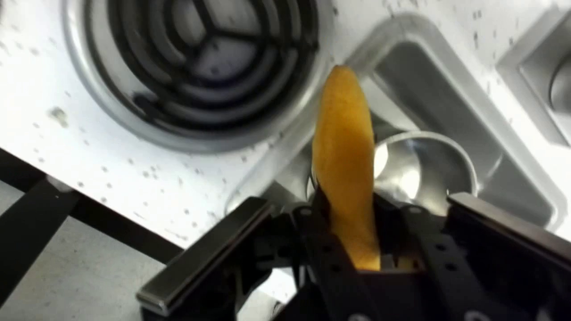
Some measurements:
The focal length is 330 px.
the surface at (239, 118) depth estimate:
7.2 inches.
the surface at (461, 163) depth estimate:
10.3 inches.
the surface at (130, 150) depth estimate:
7.2 inches.
